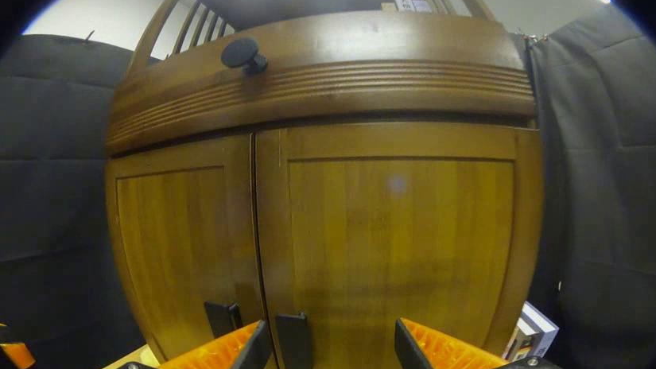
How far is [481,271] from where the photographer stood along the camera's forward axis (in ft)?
0.631

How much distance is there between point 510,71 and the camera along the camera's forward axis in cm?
17.9

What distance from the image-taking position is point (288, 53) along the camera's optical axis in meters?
0.231

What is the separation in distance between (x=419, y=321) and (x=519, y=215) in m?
0.152

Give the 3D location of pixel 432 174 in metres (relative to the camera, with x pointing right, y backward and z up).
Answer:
(0.088, -0.202, 0.011)

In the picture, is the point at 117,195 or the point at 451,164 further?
the point at 117,195

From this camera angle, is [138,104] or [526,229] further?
[138,104]

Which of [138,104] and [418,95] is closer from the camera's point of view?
[418,95]

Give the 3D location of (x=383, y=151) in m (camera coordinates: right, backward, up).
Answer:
(0.047, -0.210, 0.032)

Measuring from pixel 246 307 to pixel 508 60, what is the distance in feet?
1.355

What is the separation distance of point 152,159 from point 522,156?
1.358 ft

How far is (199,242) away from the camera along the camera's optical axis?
0.256 metres

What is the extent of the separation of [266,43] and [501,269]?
35.8 cm

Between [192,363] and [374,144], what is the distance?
0.214 metres

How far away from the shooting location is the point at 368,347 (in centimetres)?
21.8

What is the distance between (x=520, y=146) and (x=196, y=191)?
330mm

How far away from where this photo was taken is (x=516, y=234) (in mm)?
184

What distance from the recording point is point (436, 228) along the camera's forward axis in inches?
7.96

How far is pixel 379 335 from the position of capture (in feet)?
0.704

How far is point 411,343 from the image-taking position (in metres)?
0.101

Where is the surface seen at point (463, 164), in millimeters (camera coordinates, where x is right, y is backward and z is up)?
(115, -196, 22)
